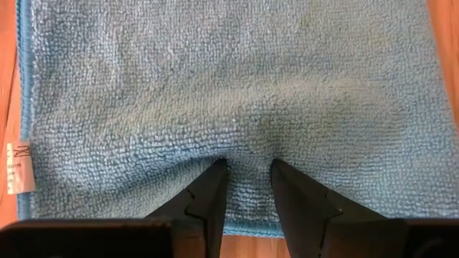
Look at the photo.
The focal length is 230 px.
the depth at the towel located at (171,84)? The towel located at (171,84) sits about 0.113 m away.
0.021 m wide hole, the white care tag located at (19,170) pass or not
True or false? True
Camera-to-white care tag located at (19,170) range? Looks like 0.100 m.
What would the white care tag located at (19,170) measure tip to tip? Estimated 0.022 m.
